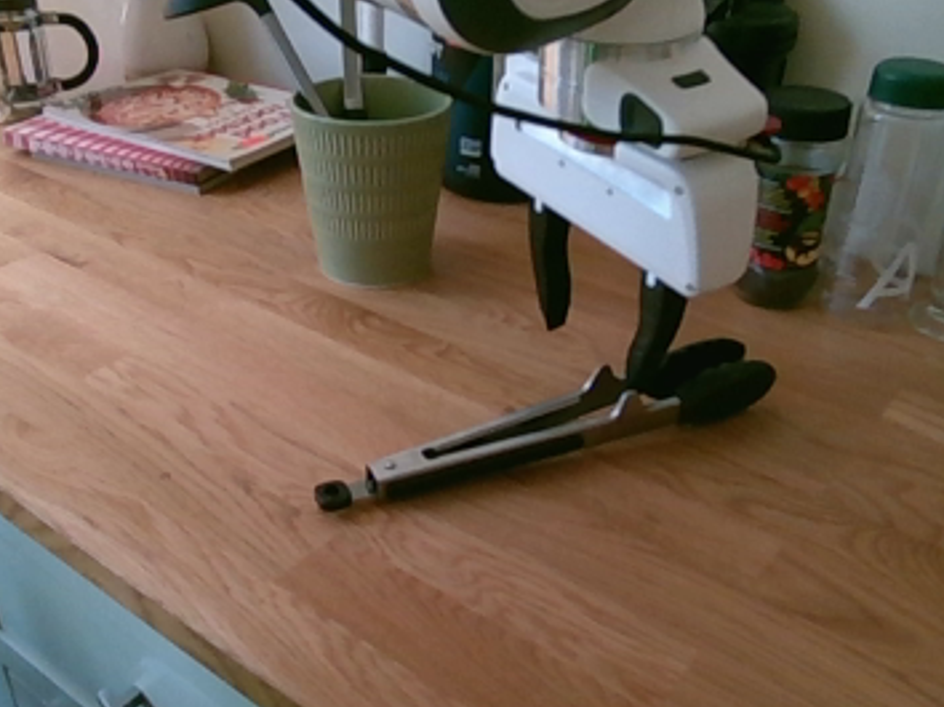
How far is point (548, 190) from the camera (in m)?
0.65
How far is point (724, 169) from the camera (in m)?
0.54
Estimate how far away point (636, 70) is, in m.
0.54
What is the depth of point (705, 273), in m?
0.55
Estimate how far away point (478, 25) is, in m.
0.47
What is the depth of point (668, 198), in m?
0.56
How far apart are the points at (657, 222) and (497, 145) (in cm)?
15.4
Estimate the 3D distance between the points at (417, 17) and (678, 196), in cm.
16.0
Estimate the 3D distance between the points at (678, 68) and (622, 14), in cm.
4.3
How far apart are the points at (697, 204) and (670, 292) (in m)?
0.08
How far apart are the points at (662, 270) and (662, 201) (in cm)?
3.9
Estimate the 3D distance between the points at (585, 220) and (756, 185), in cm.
11.1
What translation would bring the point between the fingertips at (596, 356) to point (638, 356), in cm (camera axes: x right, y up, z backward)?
1.6, 0.0, 5.9
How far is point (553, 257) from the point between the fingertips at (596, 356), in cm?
7.1
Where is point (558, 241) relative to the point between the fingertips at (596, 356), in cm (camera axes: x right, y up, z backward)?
-2.6, 7.4, 1.1
